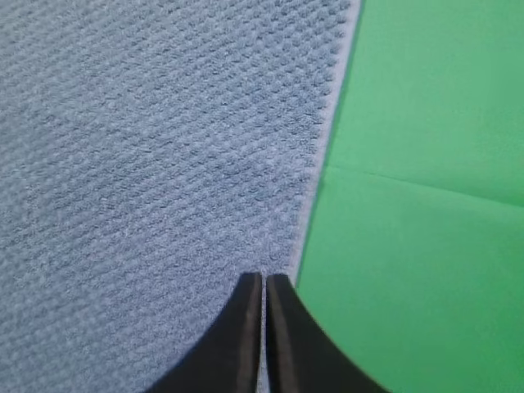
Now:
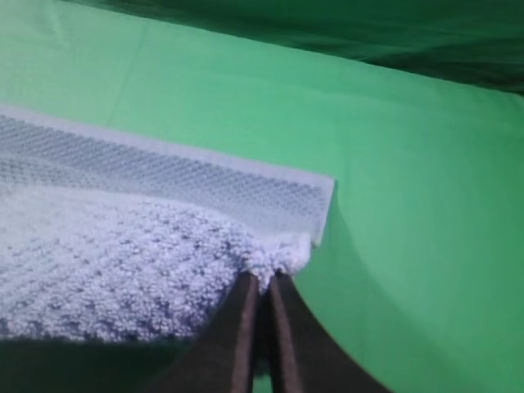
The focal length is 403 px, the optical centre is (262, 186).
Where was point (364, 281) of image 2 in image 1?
[496, 28]
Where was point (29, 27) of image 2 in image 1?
out of view
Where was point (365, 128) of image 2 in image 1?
out of view
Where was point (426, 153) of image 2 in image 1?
out of view
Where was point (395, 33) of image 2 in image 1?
out of view
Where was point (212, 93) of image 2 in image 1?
out of view
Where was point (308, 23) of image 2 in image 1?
out of view
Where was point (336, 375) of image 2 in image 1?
on the gripper
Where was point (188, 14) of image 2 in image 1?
out of view
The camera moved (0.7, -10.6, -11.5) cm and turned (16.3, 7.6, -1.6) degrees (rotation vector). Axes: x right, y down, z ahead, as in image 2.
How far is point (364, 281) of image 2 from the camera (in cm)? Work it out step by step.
In image 1: (496, 28)
Lens distortion: small
Corrected for the turn = (496, 28) rotated by (-16.3, -7.6, 1.6) degrees = (420, 161)
Parallax in y = 161 - 281 = -120 px
Pixels from centre = 161 - 186 = -25 px
Depth = (focal length * move down - pixels from centre * move ahead) / parallax = (403 * (-10.6) - (-25) * (-11.5)) / (-120) = (-4271.8 - 287.5) / (-120) = -4559.3 / (-120) = 38.0 cm
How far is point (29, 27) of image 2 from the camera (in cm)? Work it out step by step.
In image 1: out of view, so can't triangulate
Depth by eye ~ 49.4 cm
